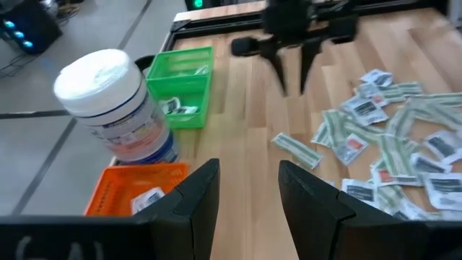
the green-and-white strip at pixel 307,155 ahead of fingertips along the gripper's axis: 11.3 inches.
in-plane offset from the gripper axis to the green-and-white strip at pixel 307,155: 4.8 inches right, 5.0 inches down.
